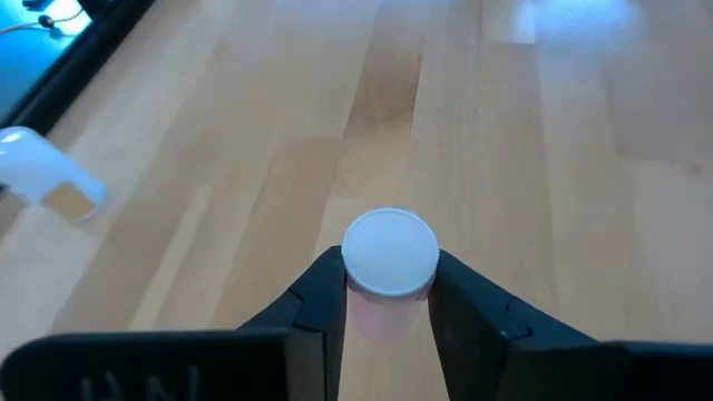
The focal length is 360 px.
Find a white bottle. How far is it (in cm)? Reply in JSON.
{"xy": [40, 174], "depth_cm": 20.8}
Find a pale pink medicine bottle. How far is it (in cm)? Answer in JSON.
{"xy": [390, 244], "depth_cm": 10.0}
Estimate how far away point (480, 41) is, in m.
0.310
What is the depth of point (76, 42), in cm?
32.2
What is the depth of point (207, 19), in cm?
35.8
